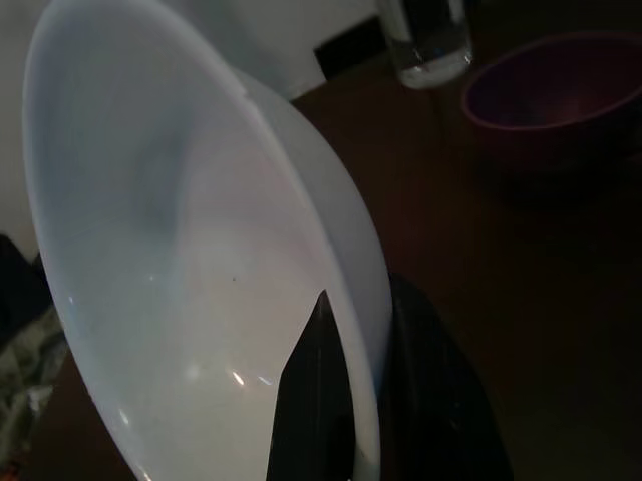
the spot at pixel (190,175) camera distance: 140 millimeters
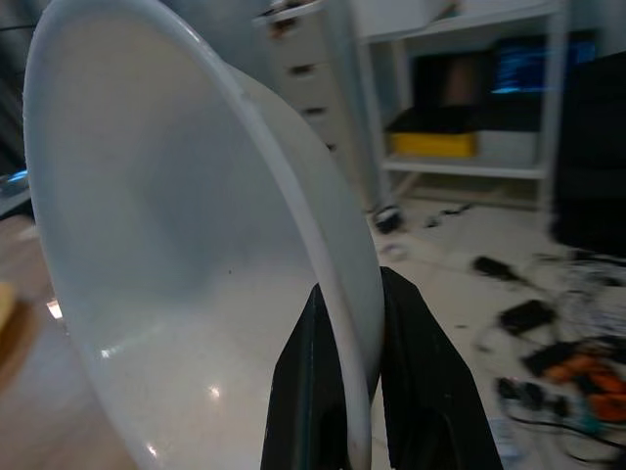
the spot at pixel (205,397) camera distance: 151 millimeters
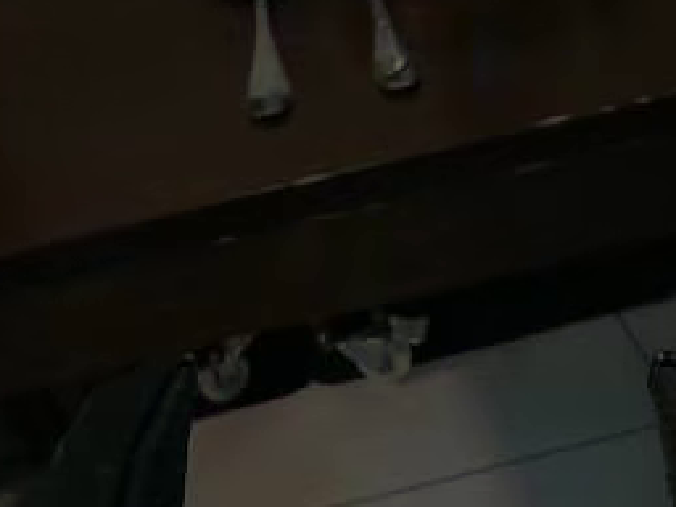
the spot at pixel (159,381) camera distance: 100 millimeters
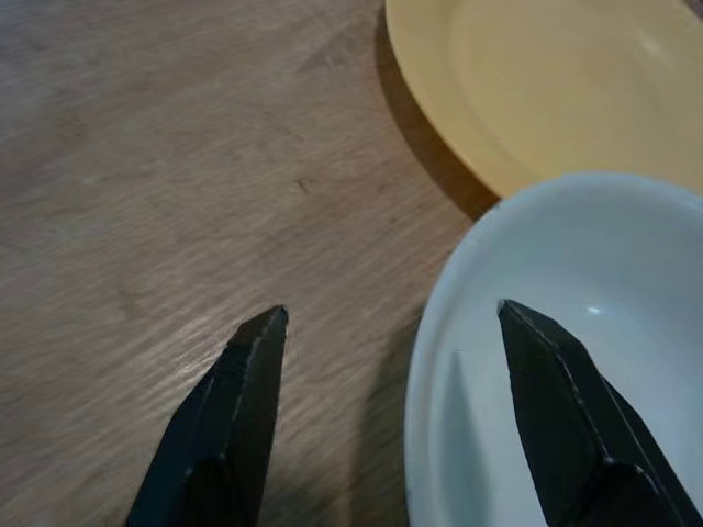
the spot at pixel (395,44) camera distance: 169 millimeters
